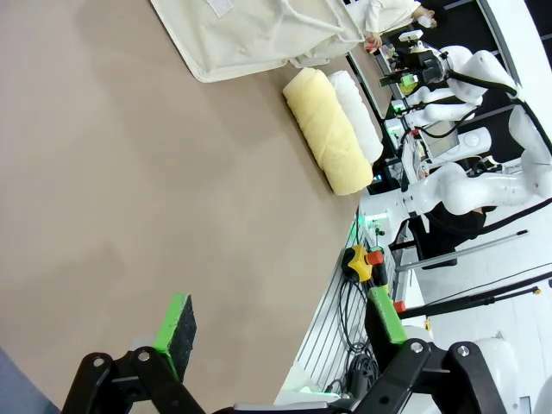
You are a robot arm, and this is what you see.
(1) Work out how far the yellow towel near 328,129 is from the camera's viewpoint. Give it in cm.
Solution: 49.0 cm.
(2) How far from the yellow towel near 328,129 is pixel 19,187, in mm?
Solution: 435 mm.
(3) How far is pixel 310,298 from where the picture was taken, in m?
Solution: 0.399 m.
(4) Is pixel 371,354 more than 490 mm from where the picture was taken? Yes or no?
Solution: Yes.
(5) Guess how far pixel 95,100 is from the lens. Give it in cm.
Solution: 22.1 cm.
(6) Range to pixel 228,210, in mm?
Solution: 321 mm.
